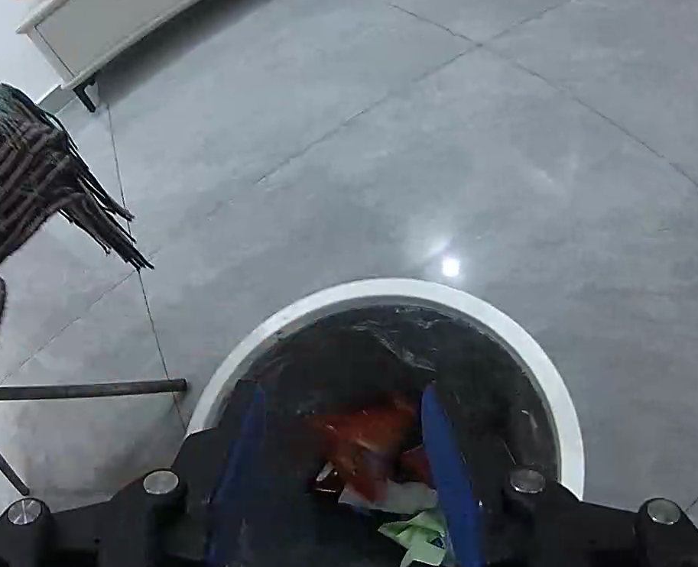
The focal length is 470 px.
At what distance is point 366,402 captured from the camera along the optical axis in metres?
0.39

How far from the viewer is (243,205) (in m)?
0.82

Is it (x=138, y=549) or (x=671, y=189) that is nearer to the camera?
(x=138, y=549)

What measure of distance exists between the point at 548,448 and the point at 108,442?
673mm

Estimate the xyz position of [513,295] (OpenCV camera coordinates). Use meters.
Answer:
(0.208, 0.016, 0.570)

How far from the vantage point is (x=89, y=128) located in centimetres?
127.9

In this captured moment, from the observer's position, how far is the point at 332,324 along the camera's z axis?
32.4cm

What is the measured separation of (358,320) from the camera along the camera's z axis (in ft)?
1.06

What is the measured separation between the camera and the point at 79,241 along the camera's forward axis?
3.186 ft

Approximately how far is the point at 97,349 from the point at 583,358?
30.85 inches

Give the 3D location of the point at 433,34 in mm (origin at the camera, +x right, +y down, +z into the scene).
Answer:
(187, -550, 924)

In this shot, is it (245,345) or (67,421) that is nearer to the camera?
(245,345)

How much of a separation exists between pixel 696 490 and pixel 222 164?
95.6 cm

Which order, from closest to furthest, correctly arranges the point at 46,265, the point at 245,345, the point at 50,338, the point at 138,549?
the point at 138,549
the point at 245,345
the point at 50,338
the point at 46,265

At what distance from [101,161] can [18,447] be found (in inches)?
30.44

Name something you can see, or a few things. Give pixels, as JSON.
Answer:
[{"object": "red wrapper", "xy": [366, 429]}]

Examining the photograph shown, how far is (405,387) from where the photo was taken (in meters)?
0.36

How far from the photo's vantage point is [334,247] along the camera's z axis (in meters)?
0.70
